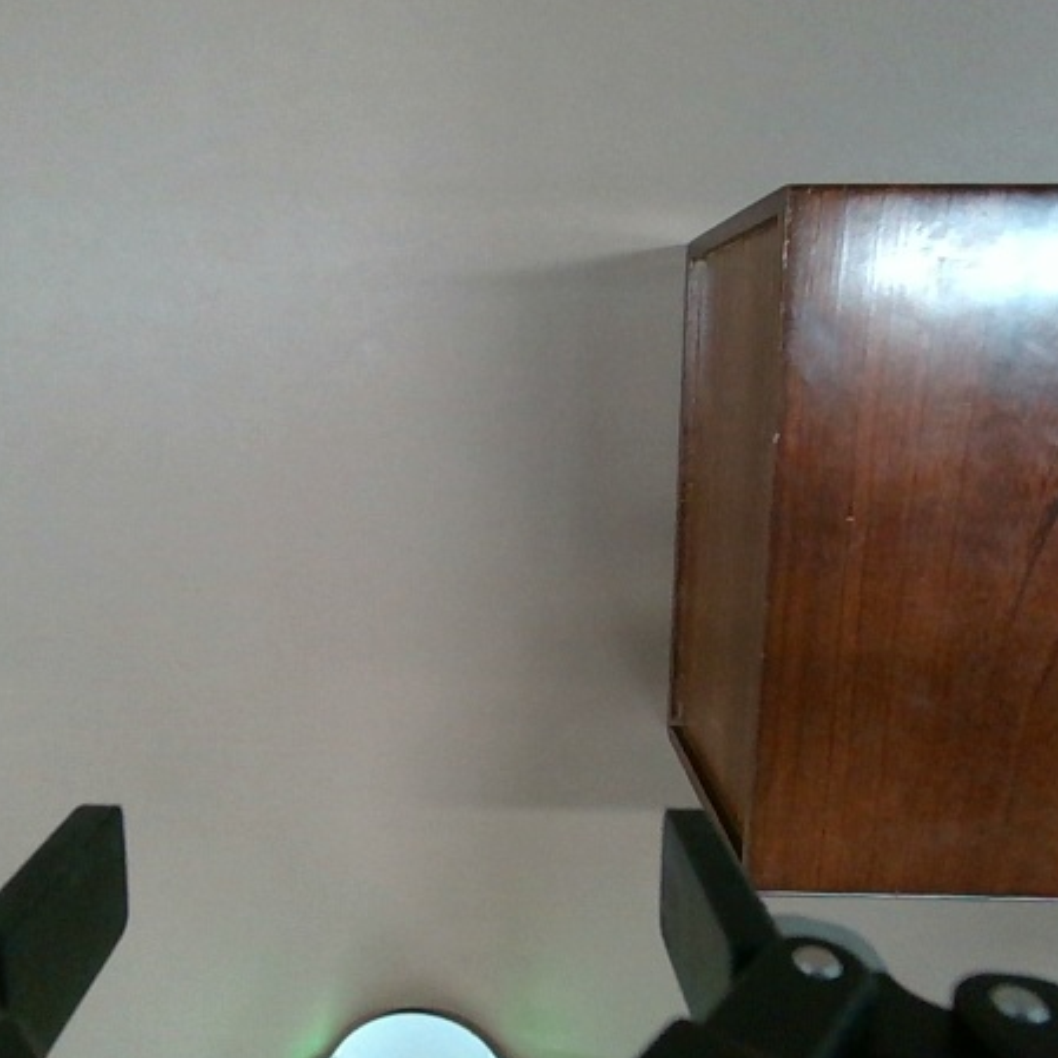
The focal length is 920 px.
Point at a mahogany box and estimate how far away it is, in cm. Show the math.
Pixel: (931, 696)
Edge pixels: (933, 187), (933, 891)
Size in pixels = 891 - 187 = 704 px
Physical size ≈ 33.9 cm
Depth = focal length · physical size / size in pixels = 920 · 33.9 / 704 = 44.3 cm
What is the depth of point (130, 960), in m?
0.714
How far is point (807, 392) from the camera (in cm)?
42.0
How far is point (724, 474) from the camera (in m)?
0.513
